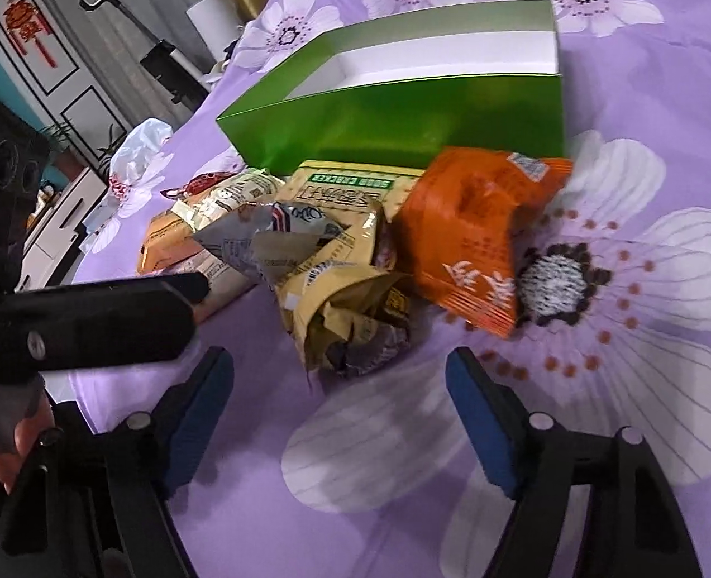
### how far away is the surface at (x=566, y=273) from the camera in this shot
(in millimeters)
~139 millimeters.

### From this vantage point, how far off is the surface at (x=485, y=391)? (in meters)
~0.088 meters.

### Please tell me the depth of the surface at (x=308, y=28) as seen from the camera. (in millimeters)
~547 millimeters.

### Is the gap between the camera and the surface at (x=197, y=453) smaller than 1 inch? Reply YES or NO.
NO.

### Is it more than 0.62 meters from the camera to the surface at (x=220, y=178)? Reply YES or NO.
NO.

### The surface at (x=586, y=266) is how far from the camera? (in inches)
~5.3 inches.

